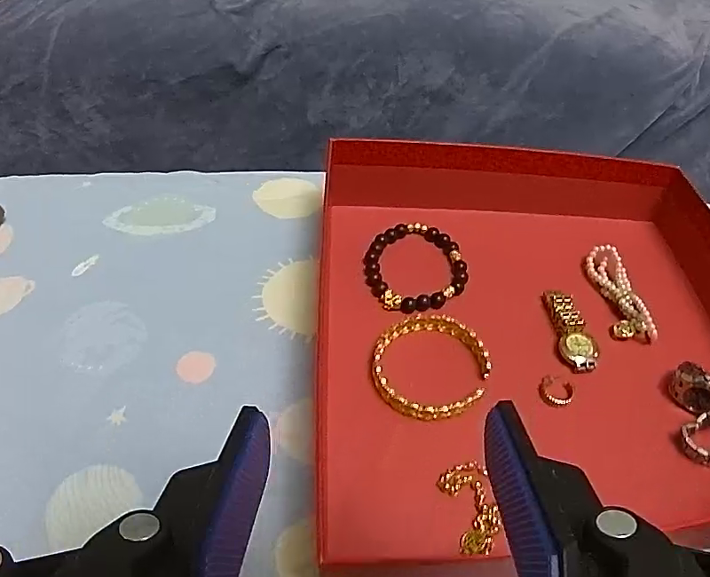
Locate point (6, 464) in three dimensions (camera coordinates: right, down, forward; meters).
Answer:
(-0.162, 0.081, 0.209)

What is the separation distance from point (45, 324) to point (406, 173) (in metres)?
0.229

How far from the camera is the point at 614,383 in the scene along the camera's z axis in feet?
0.845

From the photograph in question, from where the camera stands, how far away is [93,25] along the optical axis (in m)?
0.681

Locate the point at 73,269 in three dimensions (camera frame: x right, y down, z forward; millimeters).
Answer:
(-170, -11, 300)

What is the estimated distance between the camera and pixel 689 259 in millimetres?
313

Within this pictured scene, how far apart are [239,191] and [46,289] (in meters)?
0.142

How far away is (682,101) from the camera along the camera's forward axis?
0.720m

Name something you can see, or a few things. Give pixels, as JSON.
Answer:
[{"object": "gold chain", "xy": [474, 508]}]

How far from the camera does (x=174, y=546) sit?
0.249ft

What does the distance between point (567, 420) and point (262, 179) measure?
248 millimetres

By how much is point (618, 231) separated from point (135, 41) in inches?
26.88

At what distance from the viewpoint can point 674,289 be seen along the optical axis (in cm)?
30.7

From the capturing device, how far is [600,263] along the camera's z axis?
31.2 centimetres

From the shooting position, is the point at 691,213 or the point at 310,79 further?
the point at 310,79

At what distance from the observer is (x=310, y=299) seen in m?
0.292

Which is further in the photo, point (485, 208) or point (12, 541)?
point (485, 208)

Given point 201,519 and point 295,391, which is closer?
point 201,519
